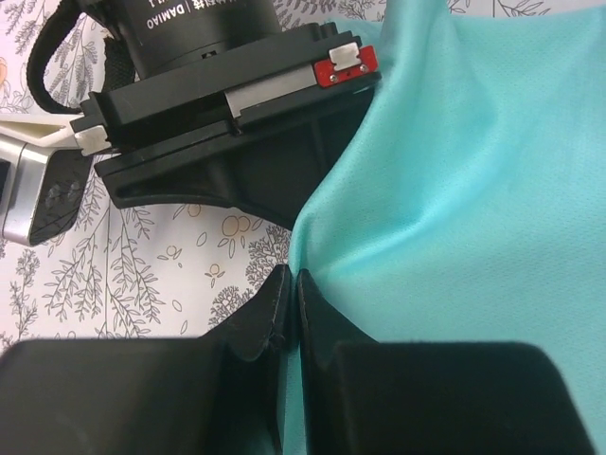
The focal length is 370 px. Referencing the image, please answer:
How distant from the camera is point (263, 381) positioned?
4.5cm

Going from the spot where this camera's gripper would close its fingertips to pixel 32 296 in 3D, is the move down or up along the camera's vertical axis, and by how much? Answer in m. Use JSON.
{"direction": "down", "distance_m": 0.022}

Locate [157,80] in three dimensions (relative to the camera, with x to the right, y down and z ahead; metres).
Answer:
(-0.041, -0.044, 0.109)

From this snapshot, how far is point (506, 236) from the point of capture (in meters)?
0.14

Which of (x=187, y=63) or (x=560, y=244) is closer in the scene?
(x=187, y=63)

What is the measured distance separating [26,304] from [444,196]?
248 mm

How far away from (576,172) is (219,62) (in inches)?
5.49

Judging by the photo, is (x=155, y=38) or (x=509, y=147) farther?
(x=509, y=147)

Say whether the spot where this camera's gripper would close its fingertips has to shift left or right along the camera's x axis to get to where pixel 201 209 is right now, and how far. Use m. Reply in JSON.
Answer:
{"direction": "left", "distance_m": 0.050}

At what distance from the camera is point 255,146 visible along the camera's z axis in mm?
137

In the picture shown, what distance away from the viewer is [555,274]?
142mm

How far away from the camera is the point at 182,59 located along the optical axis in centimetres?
11.6

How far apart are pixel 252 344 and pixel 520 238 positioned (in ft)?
0.40

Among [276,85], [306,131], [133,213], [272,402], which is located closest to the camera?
[272,402]

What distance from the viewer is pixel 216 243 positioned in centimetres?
19.9

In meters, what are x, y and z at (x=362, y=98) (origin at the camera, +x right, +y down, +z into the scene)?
(0.023, -0.046, 0.129)

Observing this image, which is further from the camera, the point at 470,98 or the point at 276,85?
the point at 470,98

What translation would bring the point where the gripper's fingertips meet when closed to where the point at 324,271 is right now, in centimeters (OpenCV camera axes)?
(1.3, -0.1, 0.6)

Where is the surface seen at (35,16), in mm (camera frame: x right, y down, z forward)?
(-177, -146, 250)

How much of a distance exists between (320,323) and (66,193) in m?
0.13

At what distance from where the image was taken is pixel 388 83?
13.2cm

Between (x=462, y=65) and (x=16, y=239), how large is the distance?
18.6 centimetres

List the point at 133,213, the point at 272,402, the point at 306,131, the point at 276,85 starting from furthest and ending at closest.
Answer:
the point at 133,213
the point at 306,131
the point at 276,85
the point at 272,402

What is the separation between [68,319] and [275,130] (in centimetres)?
18.0

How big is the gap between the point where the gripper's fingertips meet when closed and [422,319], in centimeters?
5.6

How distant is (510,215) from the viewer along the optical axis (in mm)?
146

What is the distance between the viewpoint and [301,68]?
11.5cm
